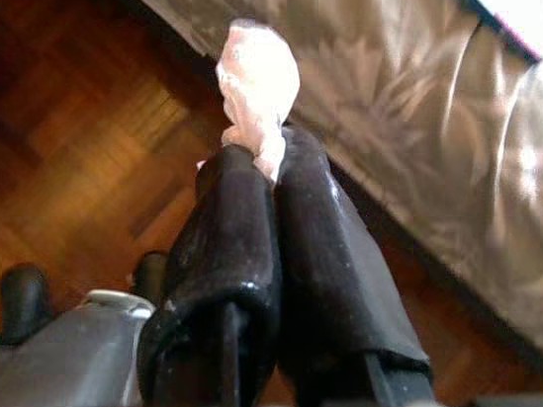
**Question:** closer to camera: the surface at column 428, row 159 or the surface at column 46, row 235?
**Answer:** the surface at column 428, row 159

**Question:** From the camera's point of view, is the surface at column 509, row 34 more than 40 centimeters away?
**Answer:** no

**Question:** closer to camera: the surface at column 446, row 51 or the surface at column 350, row 100?
**Answer:** the surface at column 446, row 51

